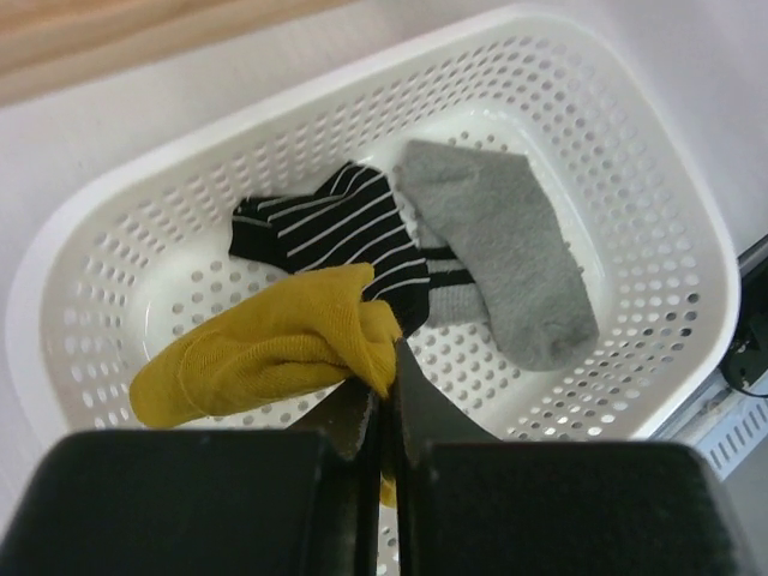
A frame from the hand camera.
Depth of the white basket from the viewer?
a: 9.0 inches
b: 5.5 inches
a
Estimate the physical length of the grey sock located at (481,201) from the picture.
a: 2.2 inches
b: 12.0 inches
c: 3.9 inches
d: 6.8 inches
d
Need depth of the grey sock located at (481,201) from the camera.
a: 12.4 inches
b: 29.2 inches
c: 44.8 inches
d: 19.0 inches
a
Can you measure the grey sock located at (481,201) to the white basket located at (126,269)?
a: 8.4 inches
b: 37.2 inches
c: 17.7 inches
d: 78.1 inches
a
